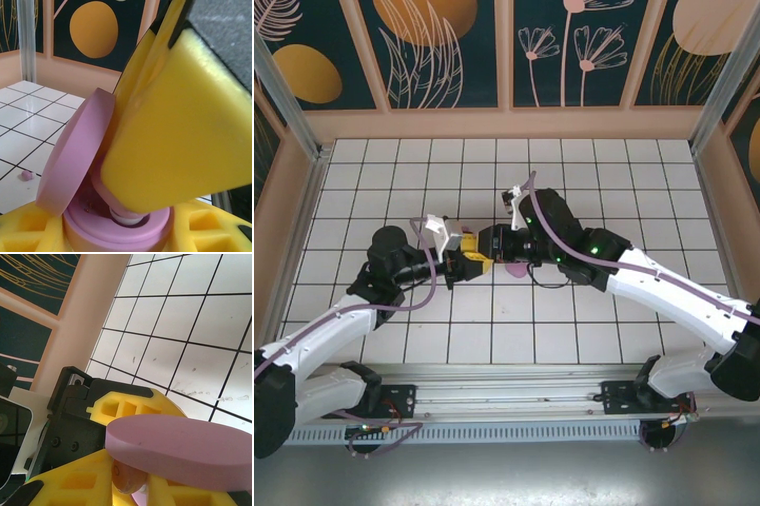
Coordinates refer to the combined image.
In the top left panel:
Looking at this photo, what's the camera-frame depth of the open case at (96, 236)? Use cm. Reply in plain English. Close to 5.9 cm.
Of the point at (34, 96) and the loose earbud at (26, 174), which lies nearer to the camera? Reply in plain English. Pretty sure it's the loose earbud at (26, 174).
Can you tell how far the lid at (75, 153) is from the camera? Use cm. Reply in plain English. The camera is 5.1 cm from the lid at (75, 153).
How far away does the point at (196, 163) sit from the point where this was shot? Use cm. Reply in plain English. 4.6 cm, roughly.
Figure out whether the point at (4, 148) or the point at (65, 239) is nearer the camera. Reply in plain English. The point at (65, 239).
